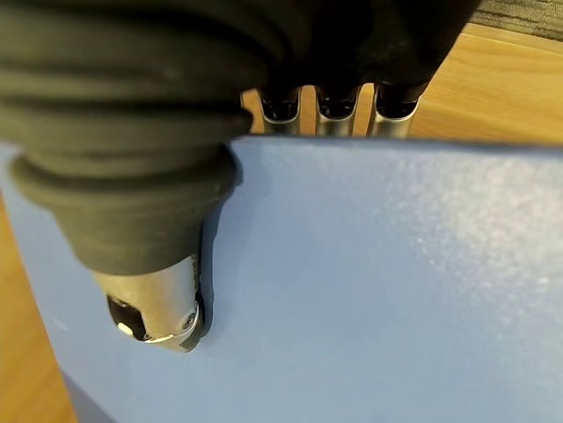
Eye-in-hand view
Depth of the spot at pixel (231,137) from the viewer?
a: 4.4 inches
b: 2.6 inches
b: 2.6 inches
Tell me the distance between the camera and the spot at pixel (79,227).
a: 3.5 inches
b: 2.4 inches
b: 2.4 inches
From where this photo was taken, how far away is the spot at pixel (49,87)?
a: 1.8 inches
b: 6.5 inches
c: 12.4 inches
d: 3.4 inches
a: 1.8 inches
